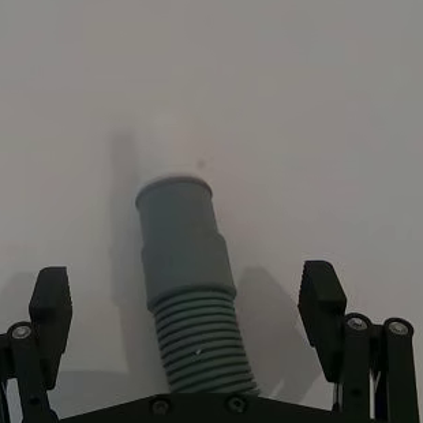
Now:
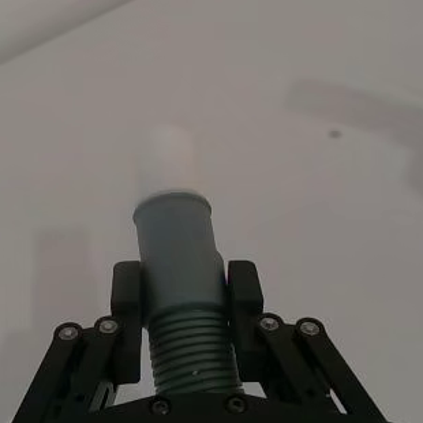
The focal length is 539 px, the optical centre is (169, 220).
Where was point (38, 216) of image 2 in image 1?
[164, 10]
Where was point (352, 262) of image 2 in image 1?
out of view
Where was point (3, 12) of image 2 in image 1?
out of view
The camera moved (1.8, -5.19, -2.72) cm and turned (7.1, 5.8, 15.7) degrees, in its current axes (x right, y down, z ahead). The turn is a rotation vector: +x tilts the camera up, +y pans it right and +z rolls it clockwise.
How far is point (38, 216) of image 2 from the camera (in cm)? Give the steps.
Match in image 1: (164, 10)
Lens distortion: small
Corrected for the turn = (164, 10) rotated by (-7.1, -5.8, -15.7) degrees = (65, 97)
Shift in y = 97 - 216 = -119 px
Pixels from centre = 97 - 220 = -123 px
Depth = (focal length * move down - pixels from centre * move ahead) / shift = (539 * (-5.19) - (-123) * (-2.72)) / (-119) = (-2797.41 - 334.56) / (-119) = -3131.97 / (-119) = 26.3 cm
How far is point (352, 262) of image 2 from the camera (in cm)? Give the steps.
Match in image 1: out of view, so can't triangulate
Estimated depth: about 25.8 cm
